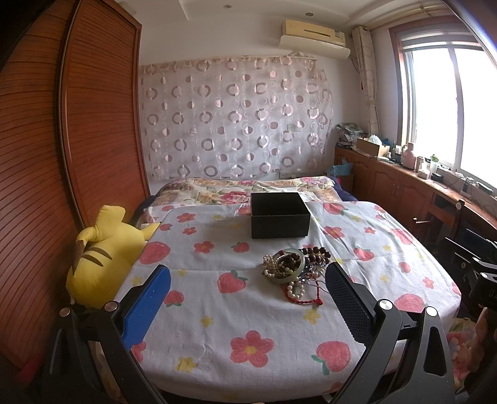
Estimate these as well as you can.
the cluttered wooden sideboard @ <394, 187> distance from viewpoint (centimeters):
130.3
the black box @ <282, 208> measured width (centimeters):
12.5
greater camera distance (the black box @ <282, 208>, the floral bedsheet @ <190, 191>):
floral bedsheet
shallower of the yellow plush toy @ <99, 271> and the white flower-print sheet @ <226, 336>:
white flower-print sheet
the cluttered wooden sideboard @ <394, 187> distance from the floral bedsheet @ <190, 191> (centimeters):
169.4
